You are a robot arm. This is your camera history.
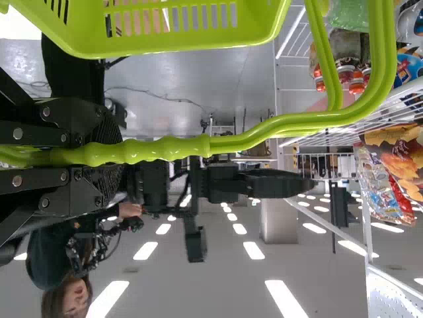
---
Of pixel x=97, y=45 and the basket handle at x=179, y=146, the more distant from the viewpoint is pixel x=97, y=45.
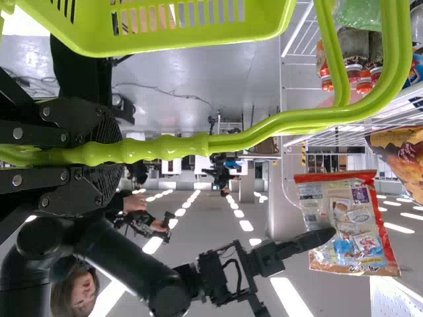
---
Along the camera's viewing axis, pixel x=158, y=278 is 17 inches out.
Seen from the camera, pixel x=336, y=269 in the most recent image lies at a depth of 22 inches.
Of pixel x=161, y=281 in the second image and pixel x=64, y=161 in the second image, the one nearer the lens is pixel x=64, y=161 in the second image.
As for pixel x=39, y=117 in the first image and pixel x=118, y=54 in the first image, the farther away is pixel x=118, y=54 in the first image.
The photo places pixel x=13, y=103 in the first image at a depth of 5 inches.
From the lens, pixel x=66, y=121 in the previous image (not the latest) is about 6 inches away.
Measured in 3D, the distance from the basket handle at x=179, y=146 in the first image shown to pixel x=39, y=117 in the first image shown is 3 inches.
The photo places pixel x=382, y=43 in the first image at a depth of 5 inches.
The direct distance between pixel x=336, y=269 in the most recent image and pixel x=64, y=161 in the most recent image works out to 23 inches.
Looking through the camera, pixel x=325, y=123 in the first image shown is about 6 inches away.
